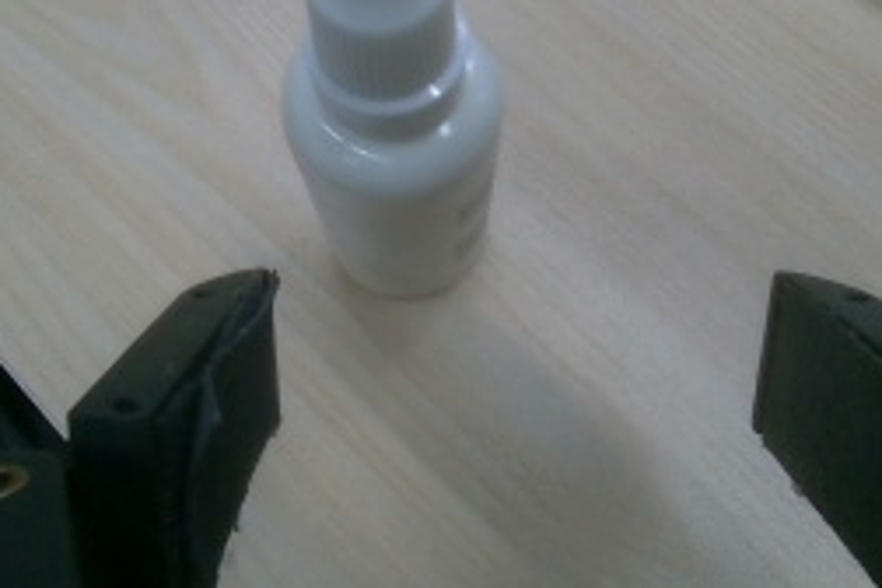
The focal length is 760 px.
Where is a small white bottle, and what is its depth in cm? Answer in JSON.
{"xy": [393, 99], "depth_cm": 8.8}
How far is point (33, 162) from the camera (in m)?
0.151
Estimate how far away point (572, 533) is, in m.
0.131
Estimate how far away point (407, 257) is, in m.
0.121
